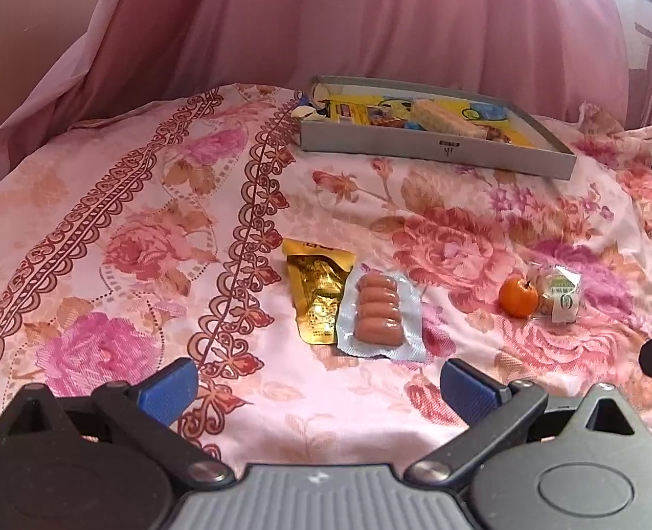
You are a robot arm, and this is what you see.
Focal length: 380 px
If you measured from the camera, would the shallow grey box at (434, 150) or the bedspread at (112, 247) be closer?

Should be the bedspread.

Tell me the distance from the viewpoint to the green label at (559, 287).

30.8 cm from the camera.

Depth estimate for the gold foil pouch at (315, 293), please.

Roughly 28.7 cm from the viewpoint.

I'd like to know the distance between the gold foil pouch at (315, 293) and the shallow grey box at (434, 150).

My estimate is 23.0 cm.

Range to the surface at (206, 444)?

Roughly 16.2 cm.

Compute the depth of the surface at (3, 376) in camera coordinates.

About 16.6 cm.

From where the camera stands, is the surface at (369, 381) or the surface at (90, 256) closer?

That's the surface at (369, 381).

